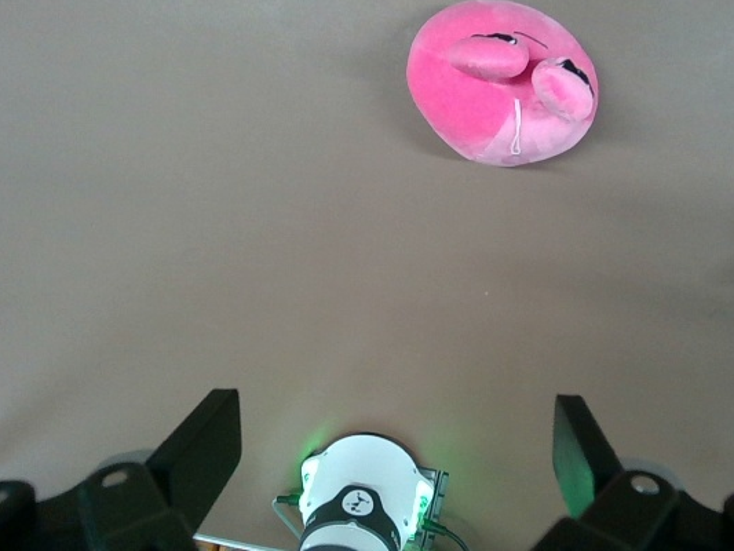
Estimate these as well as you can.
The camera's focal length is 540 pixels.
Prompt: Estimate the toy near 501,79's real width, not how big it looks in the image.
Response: 0.174 m

